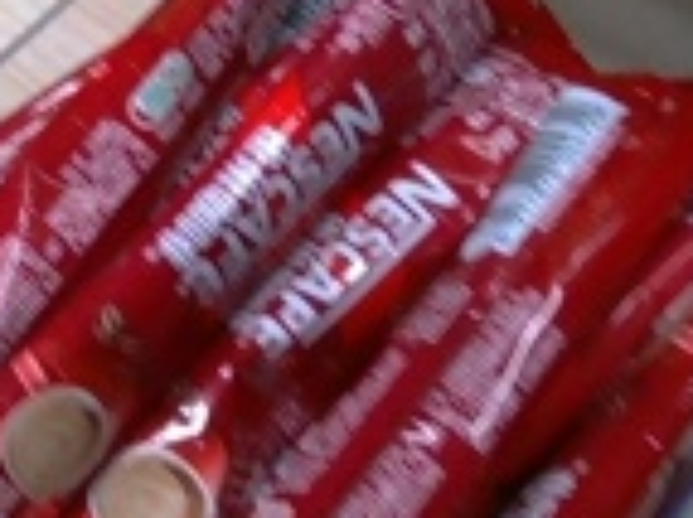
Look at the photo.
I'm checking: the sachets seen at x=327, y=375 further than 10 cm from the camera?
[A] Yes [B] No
A
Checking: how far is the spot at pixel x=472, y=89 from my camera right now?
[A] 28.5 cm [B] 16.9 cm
B
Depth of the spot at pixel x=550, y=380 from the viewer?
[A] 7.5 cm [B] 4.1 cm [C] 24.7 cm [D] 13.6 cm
D
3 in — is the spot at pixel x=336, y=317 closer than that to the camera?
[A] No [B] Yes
A
